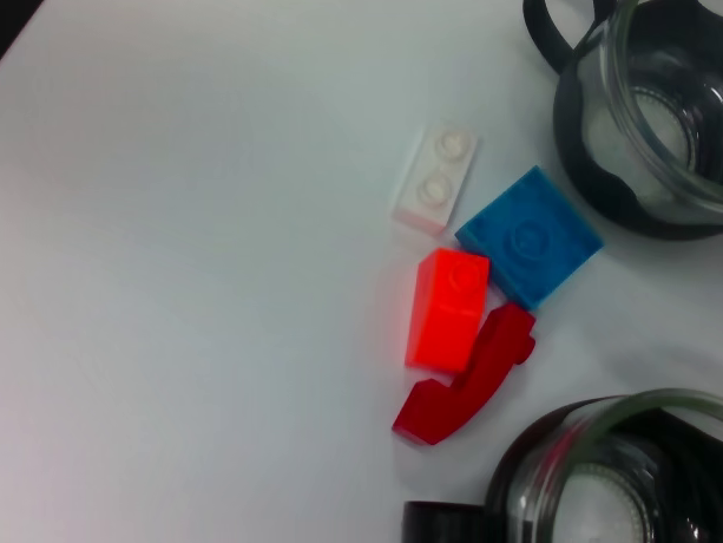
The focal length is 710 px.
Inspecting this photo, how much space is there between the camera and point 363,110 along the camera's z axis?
22.4 centimetres

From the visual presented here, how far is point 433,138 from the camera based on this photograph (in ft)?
0.732

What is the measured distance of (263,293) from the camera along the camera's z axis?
20.4 centimetres

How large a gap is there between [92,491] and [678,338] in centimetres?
17.6

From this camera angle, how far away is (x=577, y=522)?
0.670ft

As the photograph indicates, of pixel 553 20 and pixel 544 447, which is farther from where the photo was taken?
pixel 553 20

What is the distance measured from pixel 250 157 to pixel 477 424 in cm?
10.3

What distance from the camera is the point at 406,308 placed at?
21.1 centimetres

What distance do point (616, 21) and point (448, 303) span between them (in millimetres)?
87

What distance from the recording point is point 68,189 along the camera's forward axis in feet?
0.656

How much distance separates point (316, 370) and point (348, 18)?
0.369ft

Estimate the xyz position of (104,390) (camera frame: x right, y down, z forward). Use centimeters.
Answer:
(-6.7, 3.1, 18.9)

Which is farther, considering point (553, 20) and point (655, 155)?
point (553, 20)

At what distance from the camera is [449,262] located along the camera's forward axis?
0.649 ft

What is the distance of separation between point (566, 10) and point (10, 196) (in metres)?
0.185

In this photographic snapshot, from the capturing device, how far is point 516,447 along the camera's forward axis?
7.54 inches

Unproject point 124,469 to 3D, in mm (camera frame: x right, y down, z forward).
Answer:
(-61, 51, 185)

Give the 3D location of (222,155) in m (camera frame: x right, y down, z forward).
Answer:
(-0.041, -0.034, 0.212)

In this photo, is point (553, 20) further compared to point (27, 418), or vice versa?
point (553, 20)

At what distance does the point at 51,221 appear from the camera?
19.7 cm

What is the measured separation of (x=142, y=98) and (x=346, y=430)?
0.369ft
